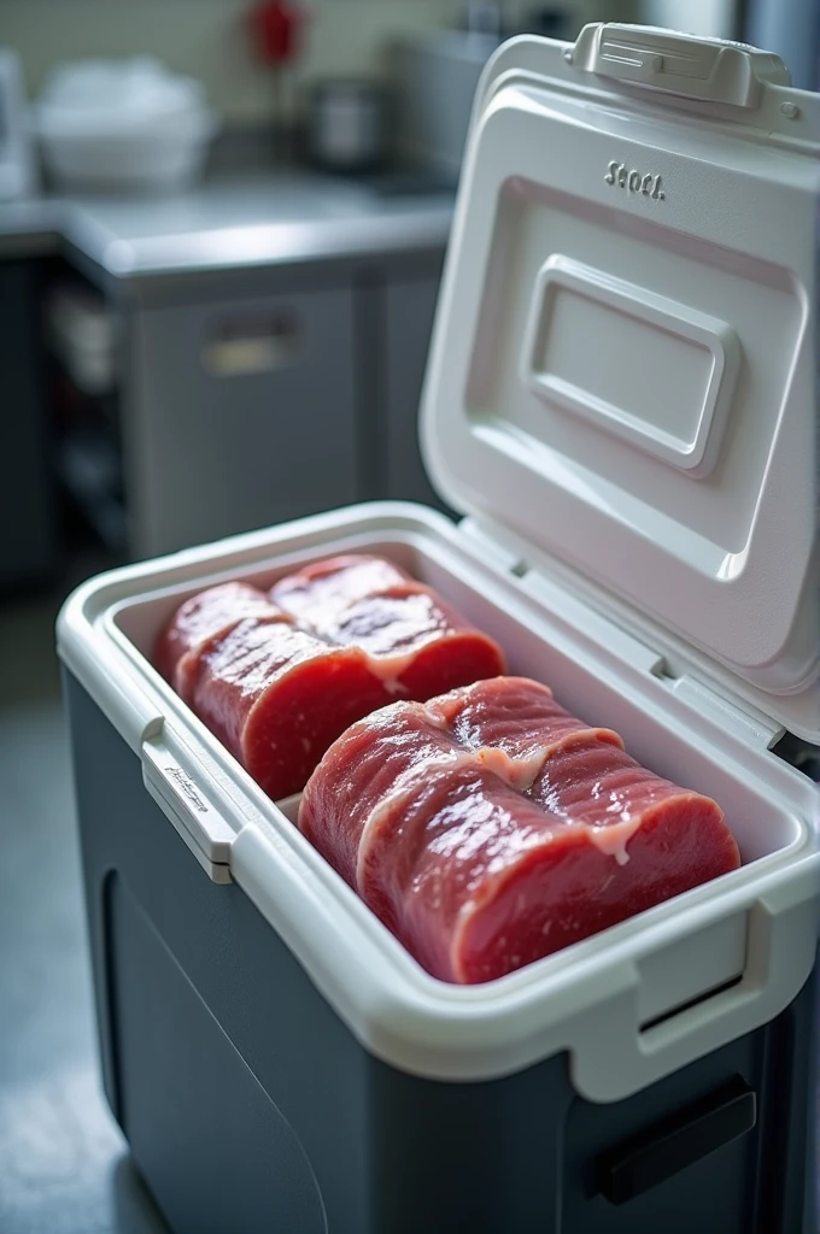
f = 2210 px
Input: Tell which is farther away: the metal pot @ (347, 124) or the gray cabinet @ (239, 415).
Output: The more distant is the metal pot.
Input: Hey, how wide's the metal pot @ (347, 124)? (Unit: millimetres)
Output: About 147 millimetres, judging by the image.
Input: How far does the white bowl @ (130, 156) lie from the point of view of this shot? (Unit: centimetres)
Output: Around 395.6 centimetres.
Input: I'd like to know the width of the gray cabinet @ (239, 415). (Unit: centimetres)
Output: Probably around 46.3 centimetres.
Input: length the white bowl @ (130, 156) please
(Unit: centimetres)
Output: I'd say 29.6 centimetres.
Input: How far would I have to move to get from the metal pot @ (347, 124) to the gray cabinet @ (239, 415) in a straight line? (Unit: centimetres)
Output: Close to 84.7 centimetres.
